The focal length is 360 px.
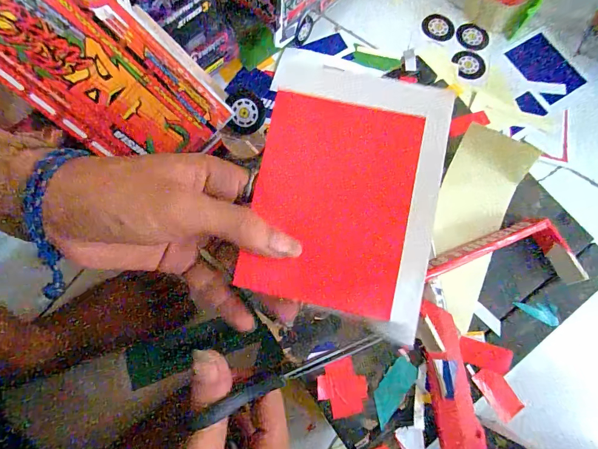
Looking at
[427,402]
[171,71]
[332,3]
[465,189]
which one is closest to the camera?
[427,402]

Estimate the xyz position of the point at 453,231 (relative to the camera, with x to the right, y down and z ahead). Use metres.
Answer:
(0.137, 0.006, 0.320)

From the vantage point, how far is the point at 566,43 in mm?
597

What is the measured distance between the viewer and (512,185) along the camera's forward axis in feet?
1.04

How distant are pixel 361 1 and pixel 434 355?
574 mm

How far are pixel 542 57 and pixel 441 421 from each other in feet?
2.05

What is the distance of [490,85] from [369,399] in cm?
55.3

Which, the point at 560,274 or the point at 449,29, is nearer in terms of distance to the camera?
the point at 560,274

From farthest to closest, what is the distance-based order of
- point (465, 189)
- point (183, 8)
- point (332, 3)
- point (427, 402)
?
point (332, 3)
point (183, 8)
point (465, 189)
point (427, 402)

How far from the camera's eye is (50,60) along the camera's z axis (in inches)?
13.47

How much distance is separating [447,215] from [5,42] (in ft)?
1.41

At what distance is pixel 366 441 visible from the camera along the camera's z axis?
0.880 feet

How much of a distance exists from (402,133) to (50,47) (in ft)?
1.11

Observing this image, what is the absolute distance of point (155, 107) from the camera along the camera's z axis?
1.244ft

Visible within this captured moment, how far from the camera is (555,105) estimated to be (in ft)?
1.92

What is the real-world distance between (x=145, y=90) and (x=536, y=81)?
1.995 ft

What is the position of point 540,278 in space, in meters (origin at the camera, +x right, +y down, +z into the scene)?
(0.202, 0.045, 0.302)

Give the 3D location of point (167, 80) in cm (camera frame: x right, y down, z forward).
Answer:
(-13.5, -14.8, 37.1)

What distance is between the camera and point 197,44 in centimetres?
50.5

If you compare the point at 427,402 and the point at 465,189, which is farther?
the point at 465,189

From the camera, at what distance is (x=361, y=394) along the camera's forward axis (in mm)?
275

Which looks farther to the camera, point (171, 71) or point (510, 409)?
point (171, 71)

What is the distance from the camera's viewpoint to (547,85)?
0.60 metres
